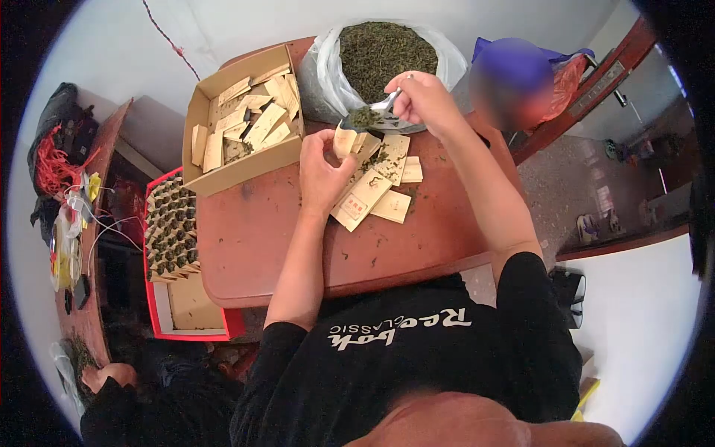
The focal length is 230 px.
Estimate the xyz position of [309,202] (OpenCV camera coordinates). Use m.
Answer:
(-0.074, -0.030, 0.346)

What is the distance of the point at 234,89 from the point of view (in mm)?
480

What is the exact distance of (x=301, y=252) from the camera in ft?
1.161

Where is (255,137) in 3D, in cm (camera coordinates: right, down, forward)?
(-22.8, -18.8, 45.0)

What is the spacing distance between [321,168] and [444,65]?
311mm

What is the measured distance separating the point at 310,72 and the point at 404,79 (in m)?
0.234

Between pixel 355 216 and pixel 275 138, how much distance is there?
23.5 centimetres

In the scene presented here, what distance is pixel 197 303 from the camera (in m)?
0.556

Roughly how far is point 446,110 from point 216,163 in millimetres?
468

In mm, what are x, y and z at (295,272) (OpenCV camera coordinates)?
(-98, 81, 350)

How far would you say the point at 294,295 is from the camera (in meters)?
0.343

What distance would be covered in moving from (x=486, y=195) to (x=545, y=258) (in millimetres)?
1465

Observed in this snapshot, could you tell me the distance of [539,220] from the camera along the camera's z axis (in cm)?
121.9

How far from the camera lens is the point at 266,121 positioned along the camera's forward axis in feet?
1.469

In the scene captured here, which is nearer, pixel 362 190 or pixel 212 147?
pixel 362 190

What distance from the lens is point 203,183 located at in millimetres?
479

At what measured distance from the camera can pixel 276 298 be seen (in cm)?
34.5

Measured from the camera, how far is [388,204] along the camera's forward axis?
41.1cm

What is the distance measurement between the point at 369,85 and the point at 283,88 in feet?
0.671
